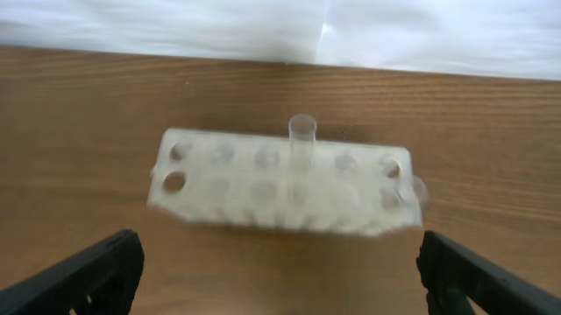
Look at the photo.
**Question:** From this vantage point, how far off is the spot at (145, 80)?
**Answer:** Approx. 0.329 m

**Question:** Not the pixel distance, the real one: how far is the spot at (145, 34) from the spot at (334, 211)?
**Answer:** Approx. 0.281 m

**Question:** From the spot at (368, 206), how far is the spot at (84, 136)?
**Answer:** Approx. 0.296 m

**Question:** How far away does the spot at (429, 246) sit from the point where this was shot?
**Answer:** Approx. 0.088 m

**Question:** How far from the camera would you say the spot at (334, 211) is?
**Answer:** Approx. 0.196 m

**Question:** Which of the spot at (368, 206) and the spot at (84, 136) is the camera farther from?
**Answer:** The spot at (84, 136)

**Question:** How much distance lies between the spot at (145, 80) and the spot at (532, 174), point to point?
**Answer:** Approx. 0.433 m

